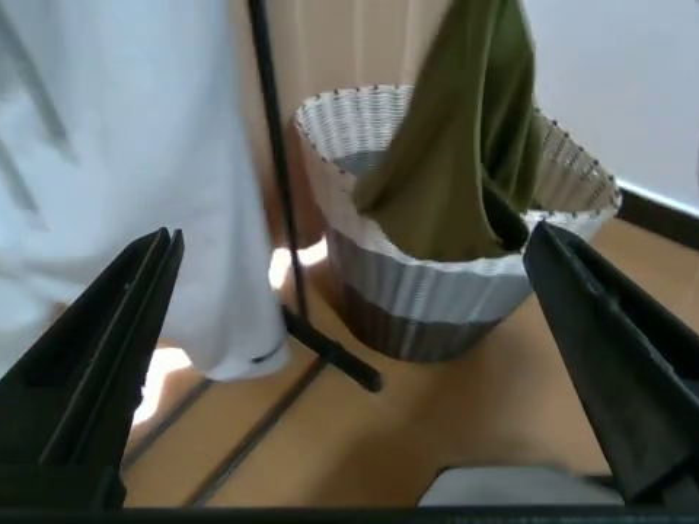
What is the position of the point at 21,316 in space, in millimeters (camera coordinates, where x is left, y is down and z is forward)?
(382, 63, 525)

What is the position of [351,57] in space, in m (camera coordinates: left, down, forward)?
(-0.002, -0.409, 0.950)

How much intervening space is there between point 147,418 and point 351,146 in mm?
668

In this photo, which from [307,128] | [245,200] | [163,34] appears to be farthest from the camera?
[307,128]

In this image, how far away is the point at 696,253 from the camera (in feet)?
3.950

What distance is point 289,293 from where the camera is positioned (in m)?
1.061

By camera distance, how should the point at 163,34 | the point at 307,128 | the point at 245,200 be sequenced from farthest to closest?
the point at 307,128 > the point at 245,200 > the point at 163,34

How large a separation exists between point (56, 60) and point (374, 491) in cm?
80.6

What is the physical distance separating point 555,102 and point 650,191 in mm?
314

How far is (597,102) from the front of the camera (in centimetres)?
114.8

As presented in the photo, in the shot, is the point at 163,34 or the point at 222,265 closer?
the point at 163,34

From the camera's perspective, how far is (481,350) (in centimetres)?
105.3

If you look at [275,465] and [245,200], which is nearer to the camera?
[245,200]

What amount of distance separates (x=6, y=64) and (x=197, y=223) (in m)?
0.184

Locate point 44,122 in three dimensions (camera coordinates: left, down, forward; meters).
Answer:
(0.242, -0.111, 0.360)

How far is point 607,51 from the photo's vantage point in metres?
1.067

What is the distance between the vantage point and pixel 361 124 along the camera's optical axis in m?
0.906

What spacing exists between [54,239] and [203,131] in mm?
176

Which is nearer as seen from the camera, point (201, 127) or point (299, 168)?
point (201, 127)

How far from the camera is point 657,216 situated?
47.64 inches

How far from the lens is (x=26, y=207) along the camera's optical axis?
39.9cm

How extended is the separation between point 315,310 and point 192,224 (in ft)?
2.308

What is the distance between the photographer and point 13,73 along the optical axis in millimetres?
329
